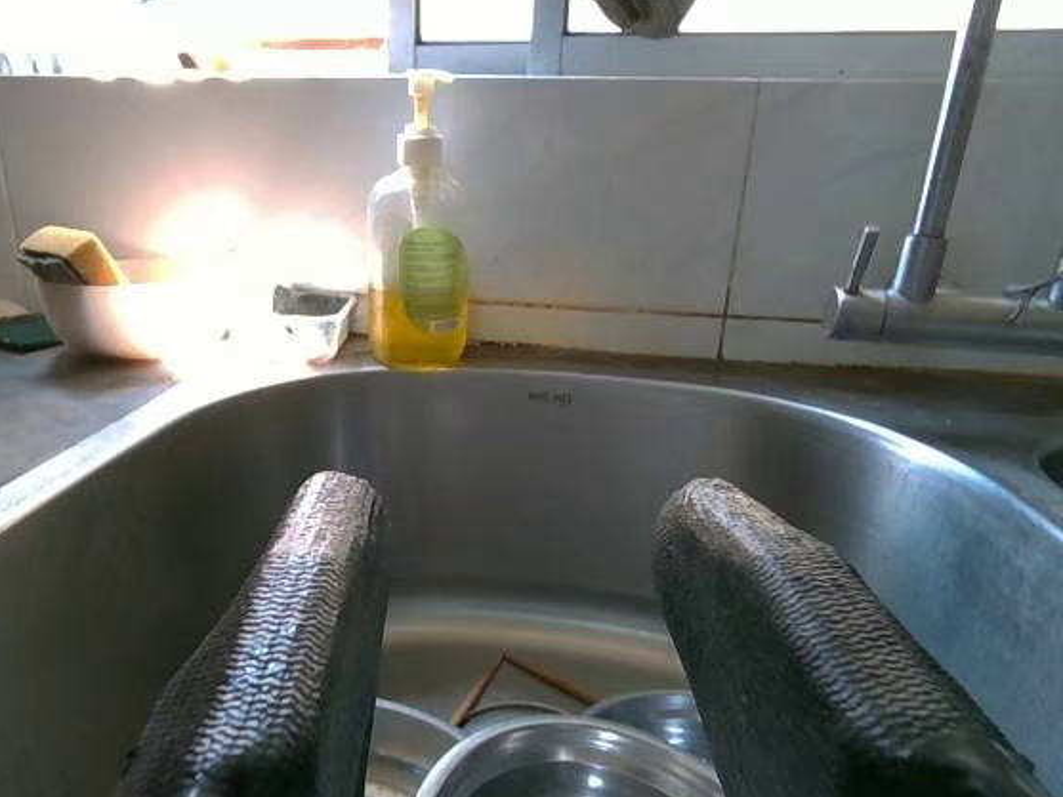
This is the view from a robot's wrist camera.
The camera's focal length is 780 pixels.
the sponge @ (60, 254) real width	36 millimetres
